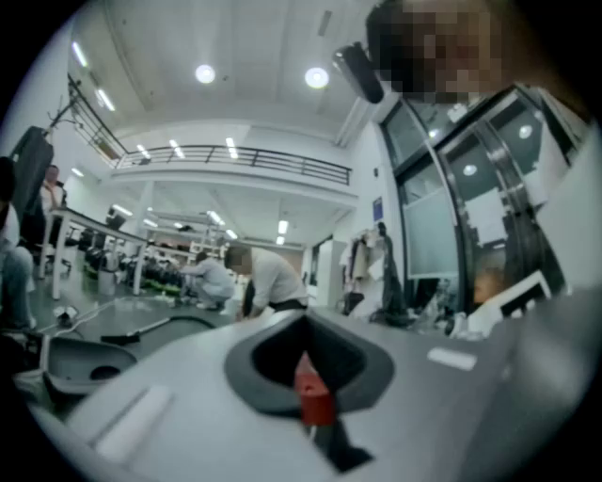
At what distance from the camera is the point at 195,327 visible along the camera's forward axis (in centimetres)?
86.6

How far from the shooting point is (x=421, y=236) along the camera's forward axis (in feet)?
6.072

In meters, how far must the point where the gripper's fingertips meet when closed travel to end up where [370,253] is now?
2.533

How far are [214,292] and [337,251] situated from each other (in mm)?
2520

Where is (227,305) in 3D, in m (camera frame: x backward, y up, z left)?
(-1.654, -0.860, 1.016)

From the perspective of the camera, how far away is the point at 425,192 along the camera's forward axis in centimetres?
184.6

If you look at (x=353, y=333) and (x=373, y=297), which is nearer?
(x=353, y=333)

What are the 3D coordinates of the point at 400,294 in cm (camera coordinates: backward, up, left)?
(-171.9, -76.0, -137.3)

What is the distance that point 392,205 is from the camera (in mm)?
2189

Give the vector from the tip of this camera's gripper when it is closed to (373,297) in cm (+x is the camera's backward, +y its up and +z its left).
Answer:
(-180.4, -78.8, -104.3)

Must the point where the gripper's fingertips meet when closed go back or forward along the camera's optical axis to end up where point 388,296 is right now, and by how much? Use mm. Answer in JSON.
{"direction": "forward", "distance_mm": 1594}

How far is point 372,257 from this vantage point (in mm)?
2290

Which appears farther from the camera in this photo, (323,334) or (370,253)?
(370,253)

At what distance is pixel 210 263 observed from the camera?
61.71 inches

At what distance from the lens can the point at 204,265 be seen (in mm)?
1512

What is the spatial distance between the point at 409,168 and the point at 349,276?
2.346 metres

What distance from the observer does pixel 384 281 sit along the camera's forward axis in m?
1.804

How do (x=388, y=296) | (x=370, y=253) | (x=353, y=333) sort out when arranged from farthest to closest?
(x=370, y=253), (x=388, y=296), (x=353, y=333)

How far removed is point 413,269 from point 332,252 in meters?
1.665

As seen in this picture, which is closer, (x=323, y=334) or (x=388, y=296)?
(x=323, y=334)

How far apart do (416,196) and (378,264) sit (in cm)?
139.5

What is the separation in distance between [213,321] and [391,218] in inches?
108.19

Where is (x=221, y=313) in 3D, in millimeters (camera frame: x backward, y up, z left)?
(-1300, -787, 883)

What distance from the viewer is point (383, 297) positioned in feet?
5.728

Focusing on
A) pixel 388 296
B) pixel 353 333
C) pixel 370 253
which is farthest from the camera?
pixel 370 253

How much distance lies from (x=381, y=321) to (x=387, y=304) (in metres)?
0.256
